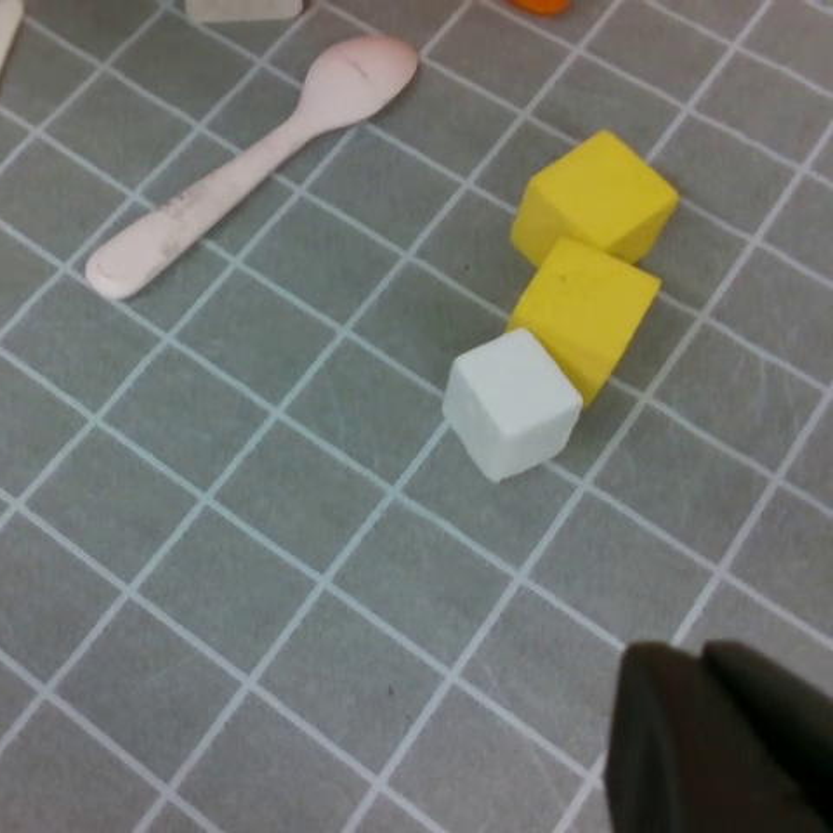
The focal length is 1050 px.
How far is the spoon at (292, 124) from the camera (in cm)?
42.4
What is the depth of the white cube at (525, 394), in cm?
35.6
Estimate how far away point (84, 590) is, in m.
0.342
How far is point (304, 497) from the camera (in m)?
0.354
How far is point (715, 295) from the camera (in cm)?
39.5
